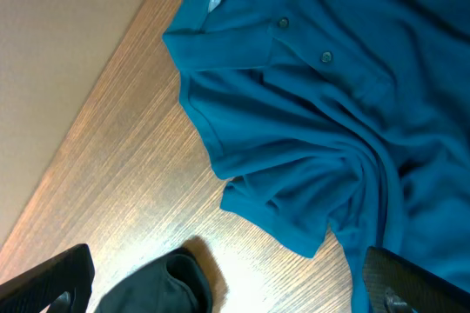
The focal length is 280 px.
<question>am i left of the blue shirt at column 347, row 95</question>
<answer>yep</answer>
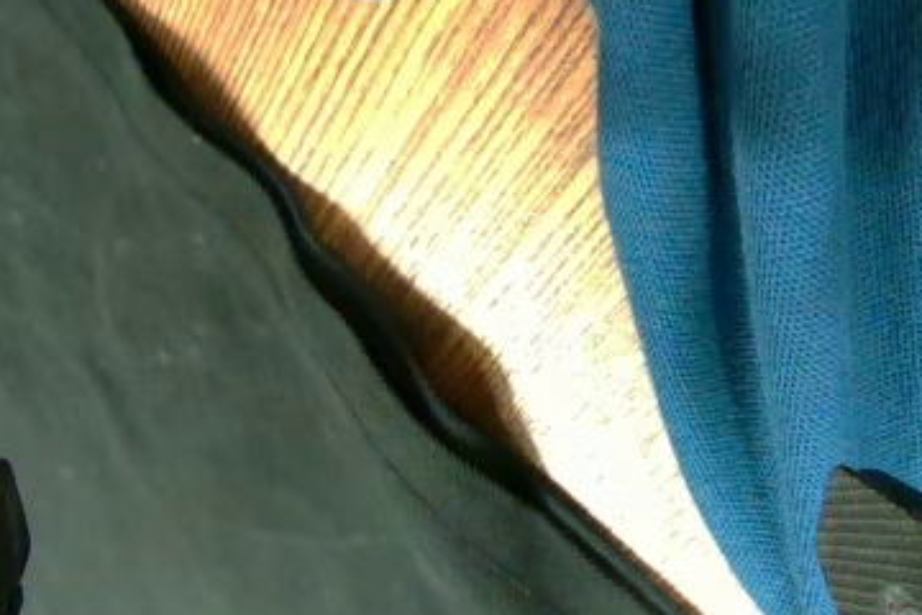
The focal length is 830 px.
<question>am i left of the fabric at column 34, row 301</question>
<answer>nope</answer>
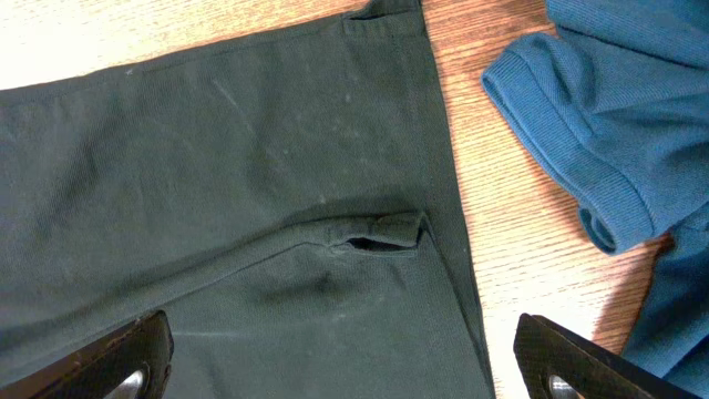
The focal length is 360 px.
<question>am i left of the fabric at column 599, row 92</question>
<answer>yep</answer>
